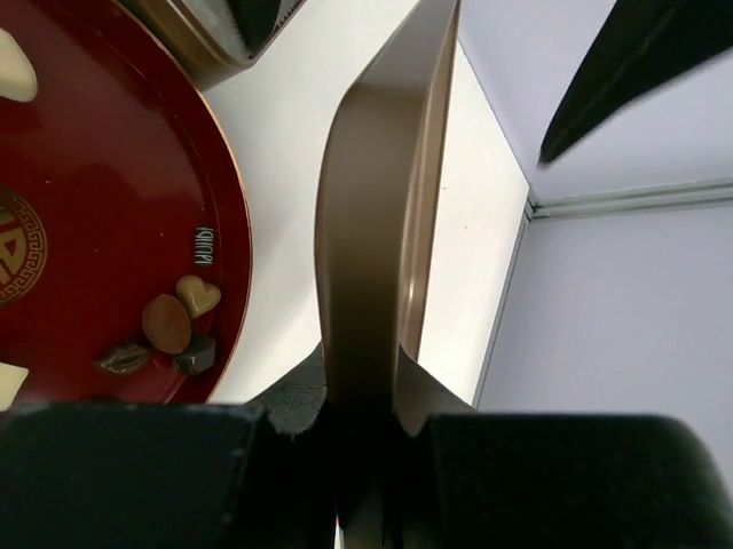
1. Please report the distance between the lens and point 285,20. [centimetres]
32.0 centimetres.
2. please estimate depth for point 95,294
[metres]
0.256 metres.
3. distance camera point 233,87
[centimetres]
33.1 centimetres.
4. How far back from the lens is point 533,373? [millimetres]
689 millimetres.
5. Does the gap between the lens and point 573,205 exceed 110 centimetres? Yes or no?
No.
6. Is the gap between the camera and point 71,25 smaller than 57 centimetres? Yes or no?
Yes.
